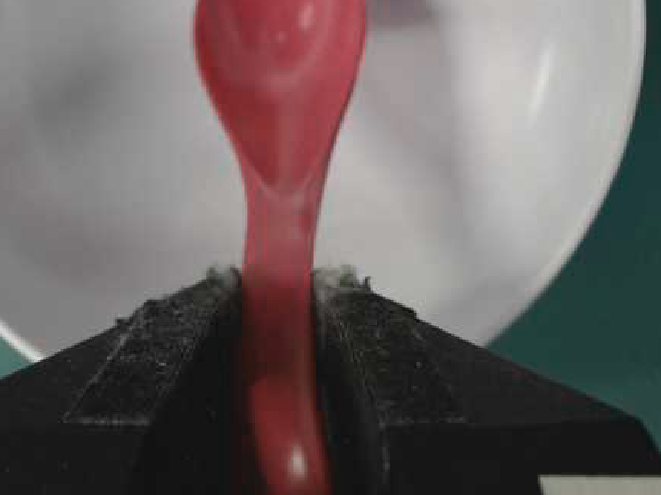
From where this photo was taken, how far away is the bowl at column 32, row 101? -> Its depth is about 24.2 cm.
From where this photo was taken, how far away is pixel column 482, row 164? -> Its depth is about 23.1 cm.
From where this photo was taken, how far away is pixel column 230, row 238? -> Its depth is about 24.8 cm.
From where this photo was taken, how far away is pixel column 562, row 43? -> Its depth is about 21.3 cm.
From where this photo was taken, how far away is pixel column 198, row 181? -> Its depth is about 25.4 cm.
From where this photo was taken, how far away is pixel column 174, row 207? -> Its depth is about 25.2 cm.
